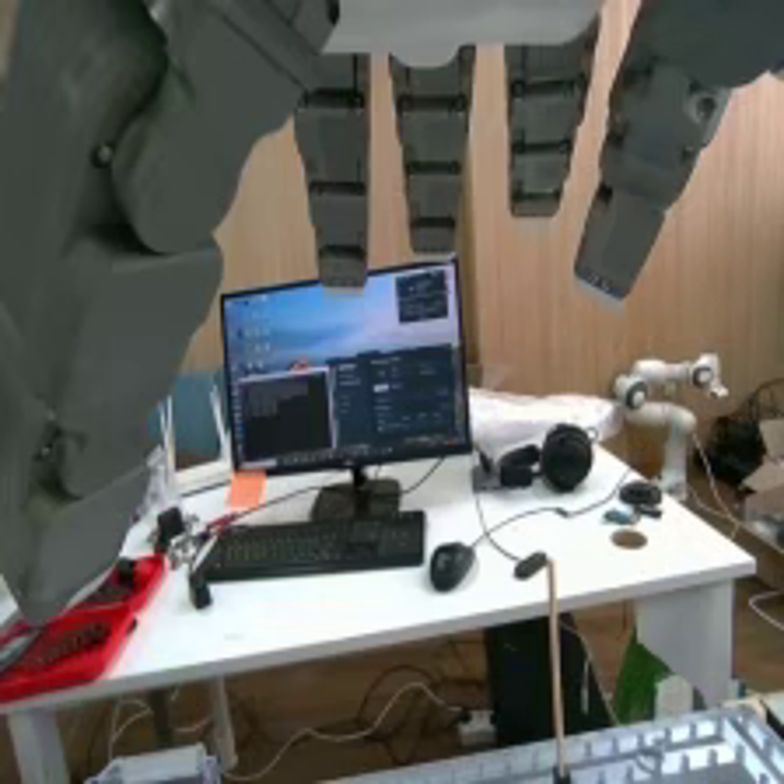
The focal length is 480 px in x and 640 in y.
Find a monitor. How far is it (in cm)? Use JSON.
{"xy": [316, 376], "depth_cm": 108.8}
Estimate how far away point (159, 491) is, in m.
1.158
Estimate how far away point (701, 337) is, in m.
2.842
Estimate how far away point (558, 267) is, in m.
2.663
